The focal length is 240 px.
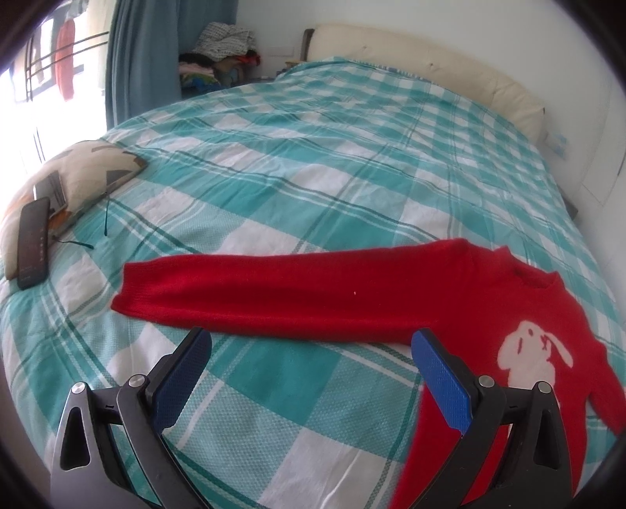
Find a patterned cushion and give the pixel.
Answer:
(86, 172)

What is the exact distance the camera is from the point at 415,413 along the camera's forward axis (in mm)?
162

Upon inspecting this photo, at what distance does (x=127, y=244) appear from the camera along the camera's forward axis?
248mm

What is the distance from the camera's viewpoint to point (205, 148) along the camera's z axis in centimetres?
42.2

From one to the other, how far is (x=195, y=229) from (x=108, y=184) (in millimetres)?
265

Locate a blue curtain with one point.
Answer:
[145, 59]

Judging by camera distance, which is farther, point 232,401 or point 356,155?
point 356,155

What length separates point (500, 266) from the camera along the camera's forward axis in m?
0.272

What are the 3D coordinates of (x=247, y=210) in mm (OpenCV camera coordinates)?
(-81, -65, 302)

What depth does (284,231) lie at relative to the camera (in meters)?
0.281

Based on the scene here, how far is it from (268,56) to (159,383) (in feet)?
7.299

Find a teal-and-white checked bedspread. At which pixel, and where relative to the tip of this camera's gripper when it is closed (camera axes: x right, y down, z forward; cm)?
[313, 165], offset (0.7, -19.6, 25.9)

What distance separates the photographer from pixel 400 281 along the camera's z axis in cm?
24.4

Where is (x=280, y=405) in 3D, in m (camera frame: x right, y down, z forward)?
(-0.022, 0.110, 0.158)

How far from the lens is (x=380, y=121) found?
27.41 inches

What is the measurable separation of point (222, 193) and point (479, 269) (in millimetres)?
371

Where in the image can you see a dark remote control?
(33, 243)

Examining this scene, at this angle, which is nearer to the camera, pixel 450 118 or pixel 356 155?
pixel 356 155

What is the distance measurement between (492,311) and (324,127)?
0.561 metres

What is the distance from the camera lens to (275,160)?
1.305 feet

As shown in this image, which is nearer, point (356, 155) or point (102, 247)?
point (102, 247)
